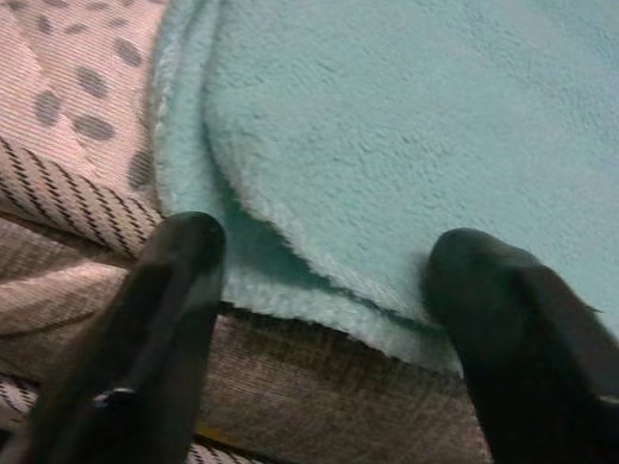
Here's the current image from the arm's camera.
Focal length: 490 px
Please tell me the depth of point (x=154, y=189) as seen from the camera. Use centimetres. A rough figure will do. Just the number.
10
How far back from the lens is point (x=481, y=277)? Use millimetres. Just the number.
85
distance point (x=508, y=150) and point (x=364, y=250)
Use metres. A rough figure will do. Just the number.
0.06
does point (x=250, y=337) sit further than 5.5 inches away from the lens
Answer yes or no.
No
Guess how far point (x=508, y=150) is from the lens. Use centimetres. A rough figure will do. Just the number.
14
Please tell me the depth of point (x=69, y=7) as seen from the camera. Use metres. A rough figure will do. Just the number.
0.11
